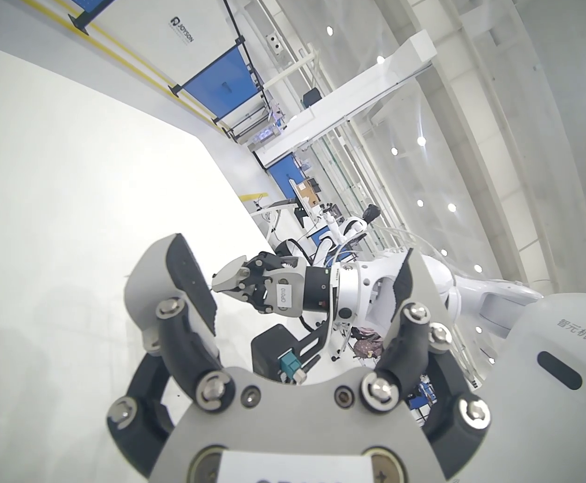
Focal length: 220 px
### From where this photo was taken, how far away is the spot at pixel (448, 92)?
Around 3.62 metres

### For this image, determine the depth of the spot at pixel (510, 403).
Around 0.30 metres

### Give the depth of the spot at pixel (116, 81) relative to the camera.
Around 1.73 metres

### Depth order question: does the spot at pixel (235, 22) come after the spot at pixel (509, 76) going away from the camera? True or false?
False

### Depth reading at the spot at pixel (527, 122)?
Around 3.00 metres

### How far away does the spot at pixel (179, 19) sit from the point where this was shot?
Around 1.95 metres

